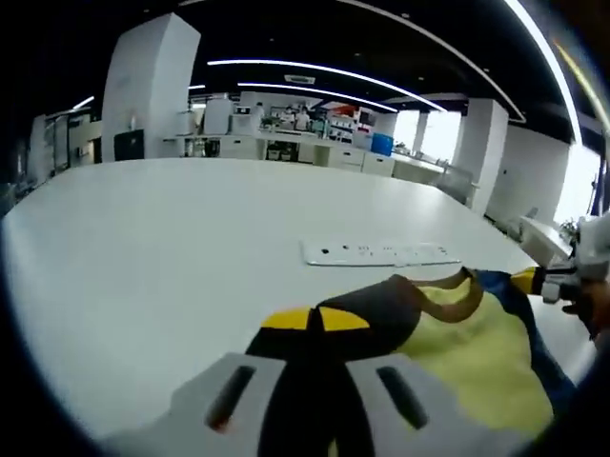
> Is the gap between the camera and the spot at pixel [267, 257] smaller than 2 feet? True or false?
true
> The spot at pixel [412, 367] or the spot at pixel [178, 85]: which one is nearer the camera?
the spot at pixel [412, 367]
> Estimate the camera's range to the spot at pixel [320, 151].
approx. 7.8 feet
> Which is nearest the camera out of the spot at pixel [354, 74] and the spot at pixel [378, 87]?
the spot at pixel [354, 74]
